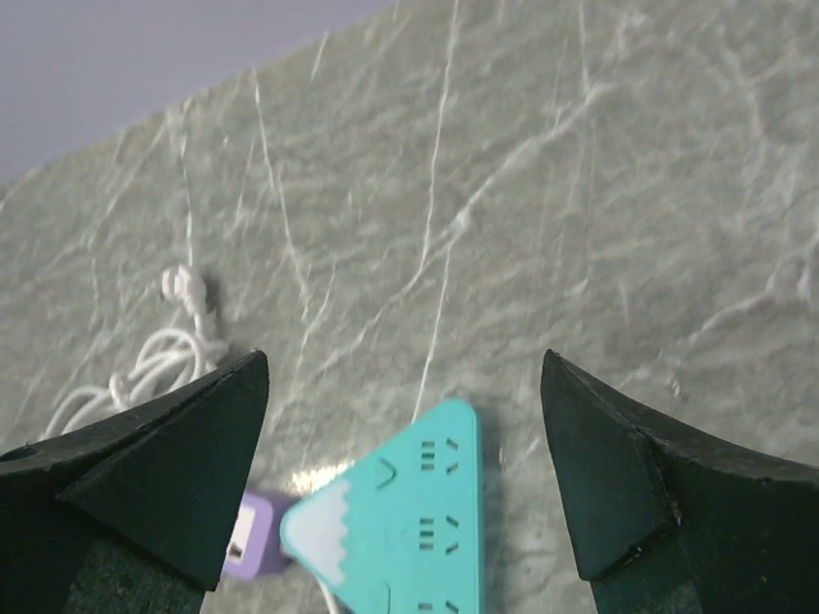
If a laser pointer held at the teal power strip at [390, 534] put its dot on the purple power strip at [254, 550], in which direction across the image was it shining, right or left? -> left
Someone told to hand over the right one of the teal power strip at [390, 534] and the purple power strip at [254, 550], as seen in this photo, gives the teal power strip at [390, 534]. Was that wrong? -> no
